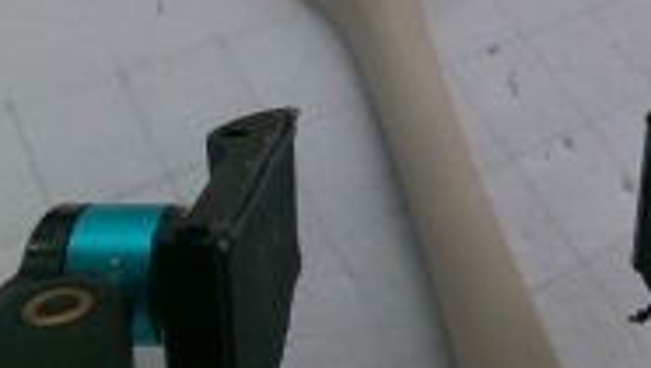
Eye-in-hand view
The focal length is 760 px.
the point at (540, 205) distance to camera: 14 cm
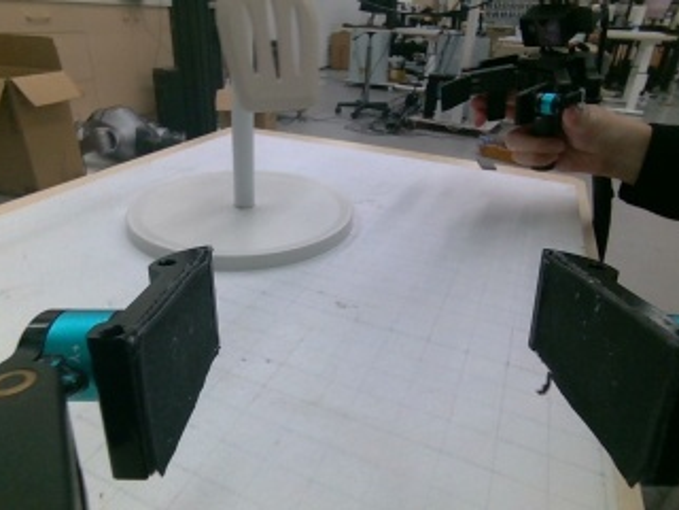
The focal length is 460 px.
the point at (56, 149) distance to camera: 204 cm
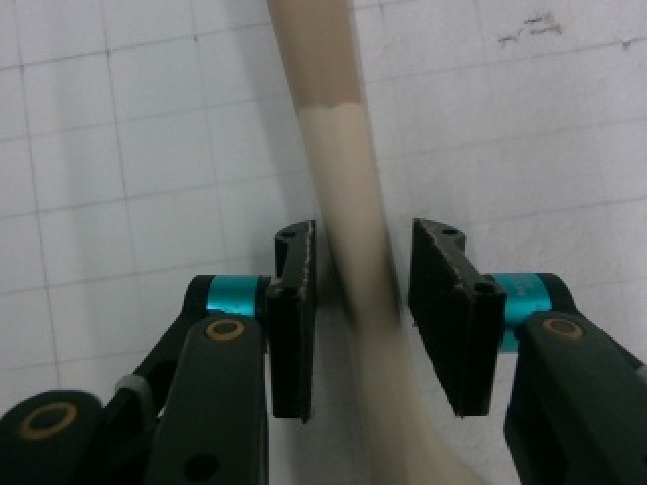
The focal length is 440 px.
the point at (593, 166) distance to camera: 11 cm
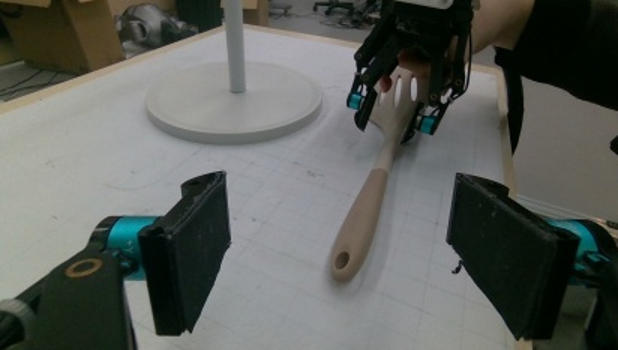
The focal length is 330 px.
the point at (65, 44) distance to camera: 185 cm
